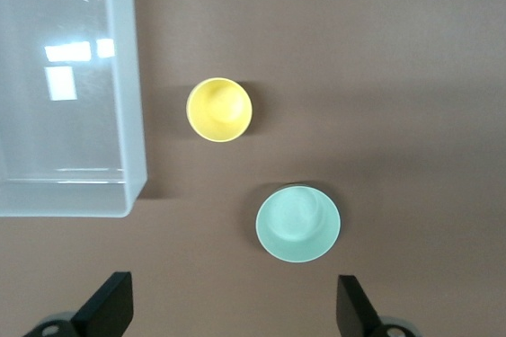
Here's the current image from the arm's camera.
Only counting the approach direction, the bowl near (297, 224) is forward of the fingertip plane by 375 millimeters.
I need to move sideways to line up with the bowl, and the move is 72 millimeters to the right.
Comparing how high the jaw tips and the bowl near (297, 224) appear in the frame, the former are lower.
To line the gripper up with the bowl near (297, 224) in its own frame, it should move 72 millimeters to the right and 66 millimeters down.
